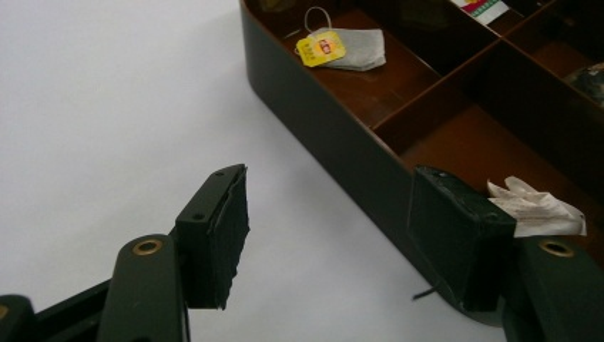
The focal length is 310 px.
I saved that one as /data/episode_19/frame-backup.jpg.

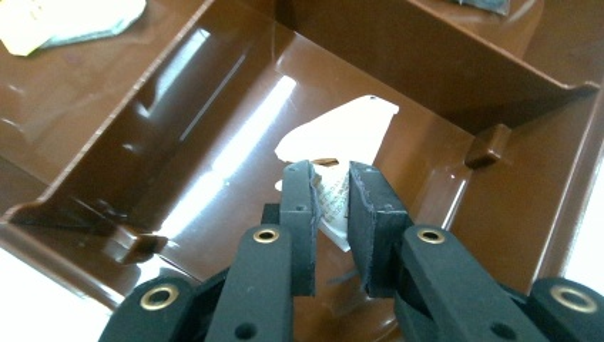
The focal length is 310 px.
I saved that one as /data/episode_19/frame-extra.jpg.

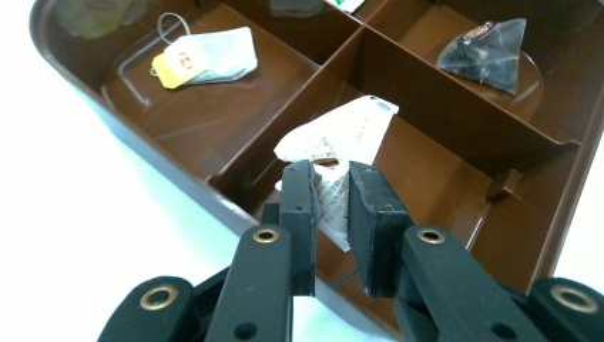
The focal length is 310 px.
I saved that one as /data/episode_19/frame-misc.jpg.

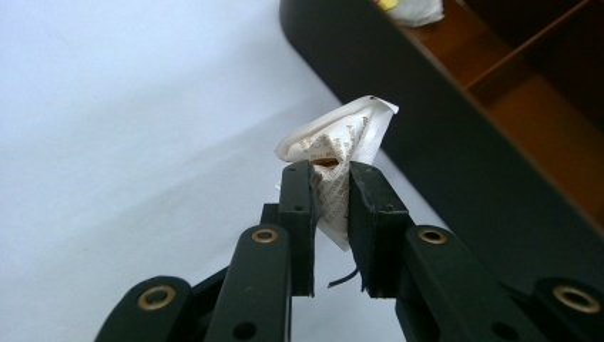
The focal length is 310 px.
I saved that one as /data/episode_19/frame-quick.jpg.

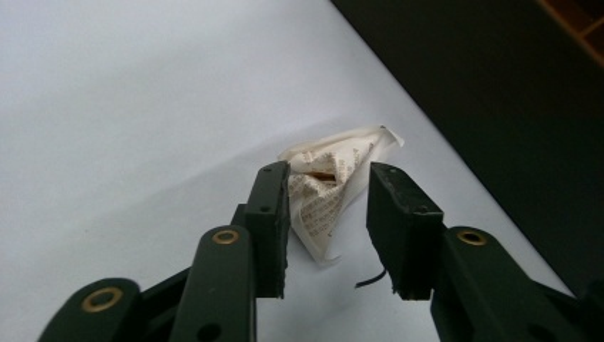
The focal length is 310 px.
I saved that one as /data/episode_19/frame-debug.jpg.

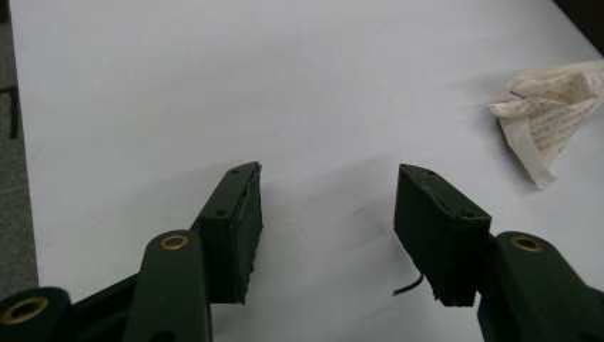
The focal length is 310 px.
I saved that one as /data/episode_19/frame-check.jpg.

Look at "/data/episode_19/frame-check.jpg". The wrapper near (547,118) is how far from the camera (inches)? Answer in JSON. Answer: {"result_in": 4.4}
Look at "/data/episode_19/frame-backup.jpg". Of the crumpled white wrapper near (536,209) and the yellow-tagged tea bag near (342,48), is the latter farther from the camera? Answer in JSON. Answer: {"result": true}
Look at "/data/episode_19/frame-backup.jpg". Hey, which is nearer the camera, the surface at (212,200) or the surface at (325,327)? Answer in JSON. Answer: {"result": "surface at (212,200)"}
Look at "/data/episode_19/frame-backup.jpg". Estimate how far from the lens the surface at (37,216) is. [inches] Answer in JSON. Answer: {"result_in": 6.6}
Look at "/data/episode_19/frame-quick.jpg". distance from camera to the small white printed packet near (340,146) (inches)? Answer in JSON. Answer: {"result_in": 4.1}
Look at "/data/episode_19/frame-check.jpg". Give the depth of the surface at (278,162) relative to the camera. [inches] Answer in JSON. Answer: {"result_in": 4.7}
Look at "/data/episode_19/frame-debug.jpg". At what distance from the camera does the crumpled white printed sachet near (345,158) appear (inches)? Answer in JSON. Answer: {"result_in": 3.9}
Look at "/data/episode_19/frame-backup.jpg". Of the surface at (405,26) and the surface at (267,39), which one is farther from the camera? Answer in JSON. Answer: {"result": "surface at (405,26)"}
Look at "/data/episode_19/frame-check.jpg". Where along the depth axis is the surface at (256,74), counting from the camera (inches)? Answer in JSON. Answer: {"result_in": 5.2}
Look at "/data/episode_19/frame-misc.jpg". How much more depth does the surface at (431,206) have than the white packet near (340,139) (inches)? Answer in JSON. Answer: {"result_in": 3.1}
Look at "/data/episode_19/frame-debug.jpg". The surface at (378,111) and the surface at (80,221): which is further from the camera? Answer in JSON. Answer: {"result": "surface at (378,111)"}
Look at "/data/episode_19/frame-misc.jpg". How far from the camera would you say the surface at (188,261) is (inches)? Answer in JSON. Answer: {"result_in": 6.4}
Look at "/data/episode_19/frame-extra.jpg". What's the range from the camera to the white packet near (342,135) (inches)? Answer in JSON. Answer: {"result_in": 4.3}
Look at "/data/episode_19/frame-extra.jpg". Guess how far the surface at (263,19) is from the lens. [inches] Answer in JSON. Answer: {"result_in": 5.6}
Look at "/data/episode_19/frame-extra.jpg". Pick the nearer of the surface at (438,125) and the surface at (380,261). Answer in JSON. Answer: {"result": "surface at (380,261)"}
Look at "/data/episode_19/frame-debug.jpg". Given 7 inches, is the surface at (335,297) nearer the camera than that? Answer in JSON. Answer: {"result": true}
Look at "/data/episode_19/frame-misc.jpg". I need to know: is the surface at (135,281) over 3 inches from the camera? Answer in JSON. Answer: {"result": true}
